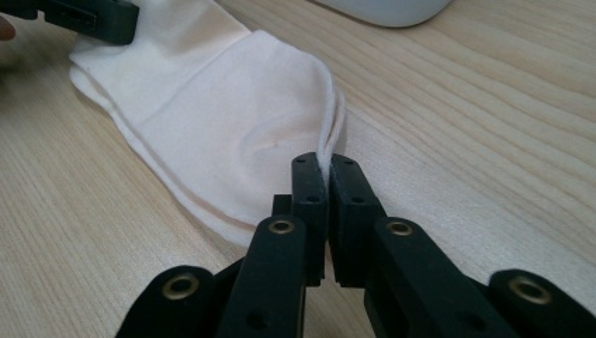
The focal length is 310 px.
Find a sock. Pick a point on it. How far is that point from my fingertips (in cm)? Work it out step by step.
Where the fingertips would meet: pixel (321, 186), depth ~ 11.2 cm
Sock: pixel (222, 102), depth ~ 13.6 cm
Ahead = object depth - fingertip depth = 13.6 - 11.2 = 2.4 cm
Right of the fingertips ~ -4.2 cm
Down from the fingertips ~ -3.6 cm
Total distance = sqrt(ahead**2 + right**2 + down**2) = sqrt(2.4**2 + (-4.2)**2 + (-3.6)**2) = 6.0 cm
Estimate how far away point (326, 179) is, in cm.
9.6
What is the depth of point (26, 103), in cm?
17.2
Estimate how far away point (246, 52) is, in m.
0.148
